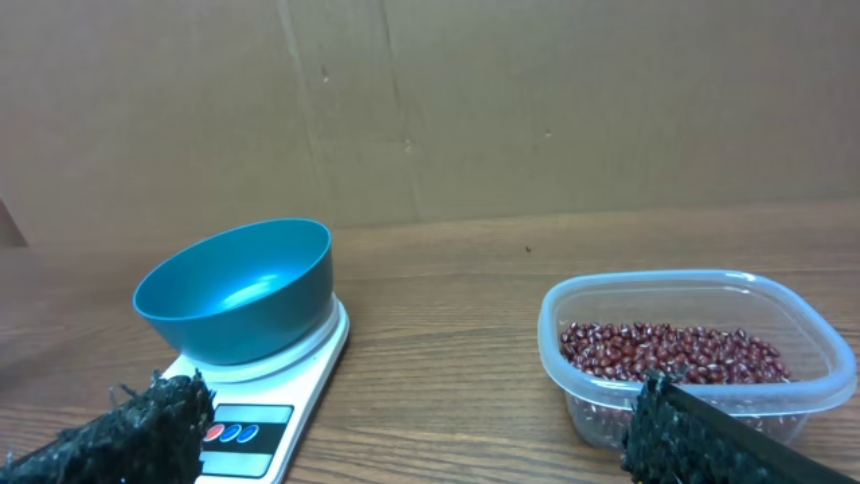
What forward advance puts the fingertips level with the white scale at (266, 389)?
191 millimetres
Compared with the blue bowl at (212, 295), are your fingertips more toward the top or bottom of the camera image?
bottom
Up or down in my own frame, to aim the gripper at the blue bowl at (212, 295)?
down
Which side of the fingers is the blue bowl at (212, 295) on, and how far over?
214 millimetres to the left
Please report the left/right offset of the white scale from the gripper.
128 millimetres to the left
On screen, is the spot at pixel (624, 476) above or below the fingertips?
below
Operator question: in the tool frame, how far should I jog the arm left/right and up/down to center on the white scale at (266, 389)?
128 millimetres to the left; 179 millimetres down
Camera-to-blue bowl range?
430 millimetres
